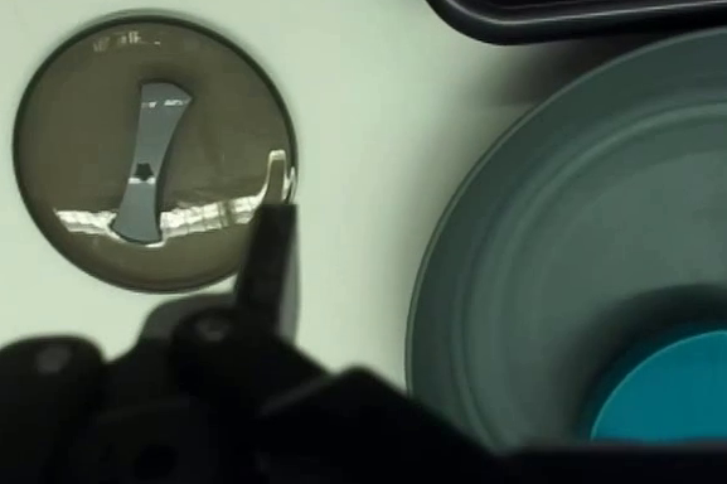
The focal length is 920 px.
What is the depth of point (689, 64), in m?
0.34
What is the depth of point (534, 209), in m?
0.36
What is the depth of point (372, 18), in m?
0.35
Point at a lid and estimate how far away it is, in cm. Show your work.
Position in the image: (150, 130)
Edges: (70, 260), (229, 45)
Apparent size = sqrt((229 - 70)**2 + (260 - 45)**2) = 267 px
True size ~ 11.1 cm
Depth = focal length * true size / apparent size = 920 * 11.1 / 267 = 38.2 cm
